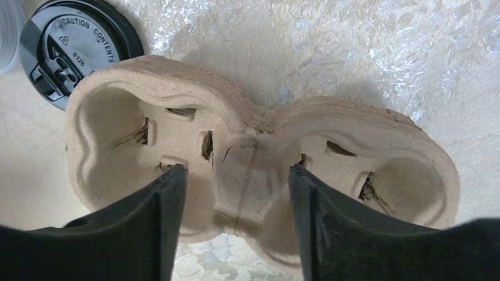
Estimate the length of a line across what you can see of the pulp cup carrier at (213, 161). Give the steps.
True size: about 21.3 cm
Edges: (66, 128), (454, 217)
Size in pixels = sqrt((454 - 66)^2 + (217 - 128)^2) = 398 px
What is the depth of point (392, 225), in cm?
7.1
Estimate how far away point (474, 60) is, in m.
0.19
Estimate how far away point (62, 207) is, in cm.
30.6
